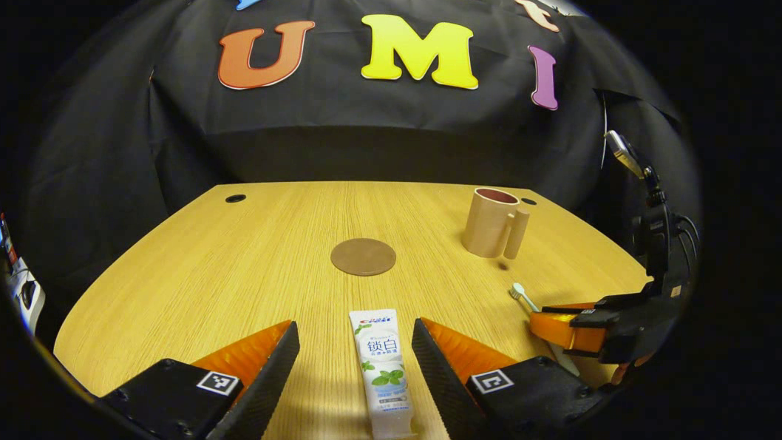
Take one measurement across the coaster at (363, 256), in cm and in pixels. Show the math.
Physical size ~ 8.6 cm
Edges: (331, 256), (395, 256)
Apparent size = 395 - 331 = 64 px
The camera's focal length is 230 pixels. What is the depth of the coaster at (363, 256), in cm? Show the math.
Depth = focal length * physical size / apparent size = 230 * 8.6 / 64 = 30.9 cm
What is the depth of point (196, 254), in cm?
29.9
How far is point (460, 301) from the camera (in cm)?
23.2
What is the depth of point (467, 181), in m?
0.663
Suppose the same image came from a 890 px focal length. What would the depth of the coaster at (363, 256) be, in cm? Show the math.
Depth = focal length * physical size / apparent size = 890 * 8.6 / 64 = 119.6 cm
